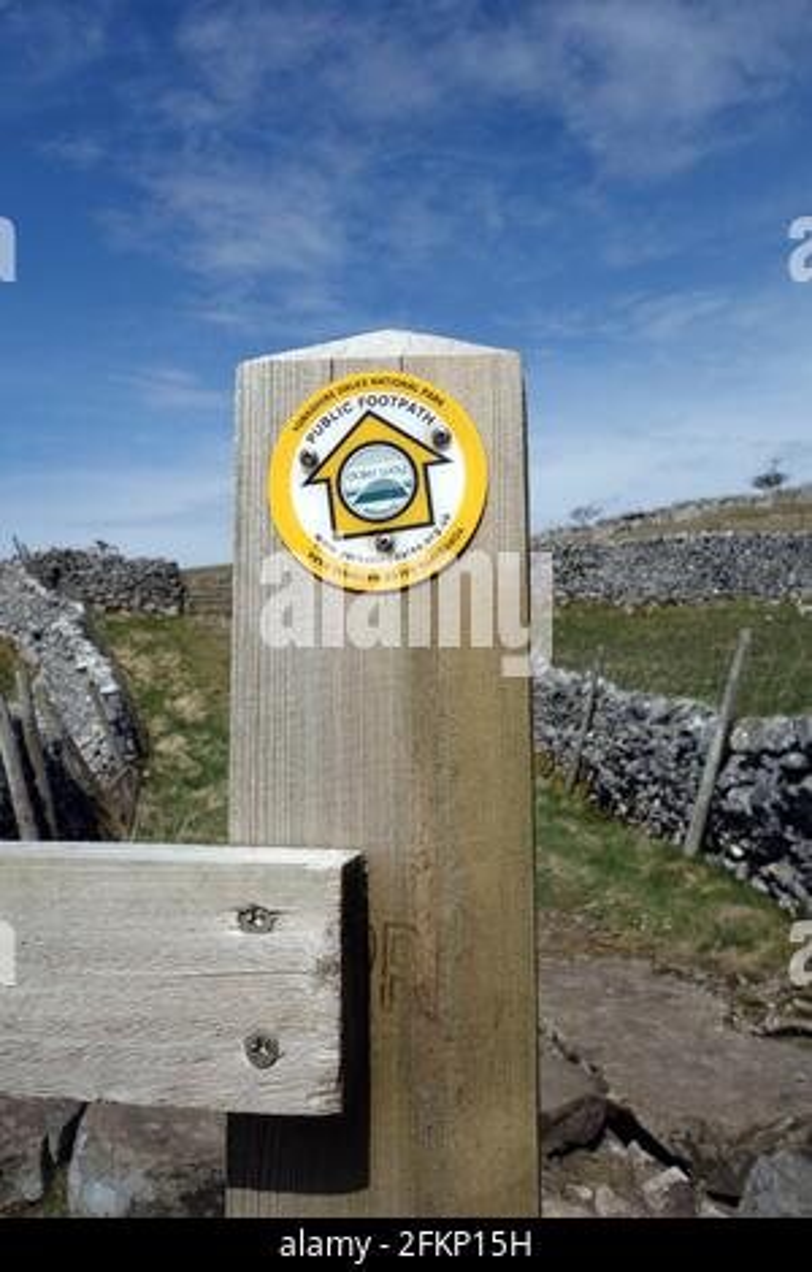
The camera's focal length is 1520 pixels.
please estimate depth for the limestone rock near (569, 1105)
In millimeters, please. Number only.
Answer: 1674
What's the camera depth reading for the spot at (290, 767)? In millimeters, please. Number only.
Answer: 557
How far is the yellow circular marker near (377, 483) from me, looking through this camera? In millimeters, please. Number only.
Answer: 561
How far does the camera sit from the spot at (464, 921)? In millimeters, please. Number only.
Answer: 548
